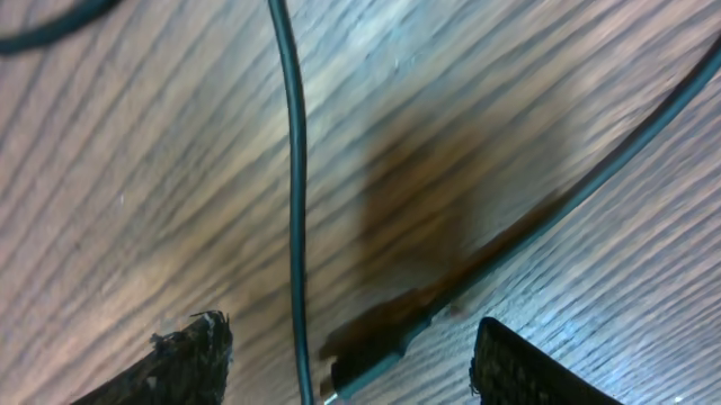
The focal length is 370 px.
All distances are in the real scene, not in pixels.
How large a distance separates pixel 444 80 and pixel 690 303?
0.092m

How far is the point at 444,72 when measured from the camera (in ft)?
0.316

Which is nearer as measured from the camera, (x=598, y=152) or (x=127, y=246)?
(x=598, y=152)

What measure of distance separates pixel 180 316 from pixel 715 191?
16.1 cm

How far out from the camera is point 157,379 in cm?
6.4

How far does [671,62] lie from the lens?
0.089 meters

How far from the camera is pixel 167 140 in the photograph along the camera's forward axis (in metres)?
0.110

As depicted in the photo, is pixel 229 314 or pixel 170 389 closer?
pixel 170 389

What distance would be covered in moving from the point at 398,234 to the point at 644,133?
69mm

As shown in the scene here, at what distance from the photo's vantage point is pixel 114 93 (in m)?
0.109

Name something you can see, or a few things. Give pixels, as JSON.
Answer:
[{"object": "thin strand", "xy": [295, 169]}]

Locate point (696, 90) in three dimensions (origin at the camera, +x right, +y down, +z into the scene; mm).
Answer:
(84, -27, 90)

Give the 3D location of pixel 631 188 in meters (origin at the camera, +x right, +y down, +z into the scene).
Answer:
(0.073, -0.003, 0.096)

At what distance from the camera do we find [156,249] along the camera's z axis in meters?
0.118

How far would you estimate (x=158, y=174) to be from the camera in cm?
11.3

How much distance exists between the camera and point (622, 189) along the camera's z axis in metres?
0.097

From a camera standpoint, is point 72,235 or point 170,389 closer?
point 170,389

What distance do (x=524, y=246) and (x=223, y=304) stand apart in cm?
9.5
